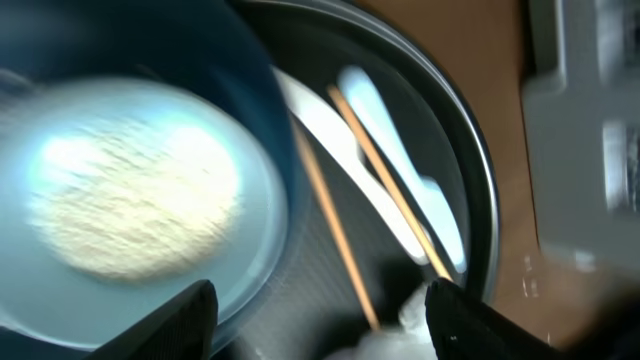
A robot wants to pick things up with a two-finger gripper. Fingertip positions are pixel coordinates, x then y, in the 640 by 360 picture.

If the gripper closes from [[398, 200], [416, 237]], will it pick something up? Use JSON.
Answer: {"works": false, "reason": "too_narrow"}

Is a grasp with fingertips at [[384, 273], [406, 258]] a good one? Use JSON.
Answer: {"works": false, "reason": "misses"}

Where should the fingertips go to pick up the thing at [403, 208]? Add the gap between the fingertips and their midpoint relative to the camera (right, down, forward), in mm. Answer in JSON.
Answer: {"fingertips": [[401, 243], [428, 218]], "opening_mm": 30, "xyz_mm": [69, 37, 243]}

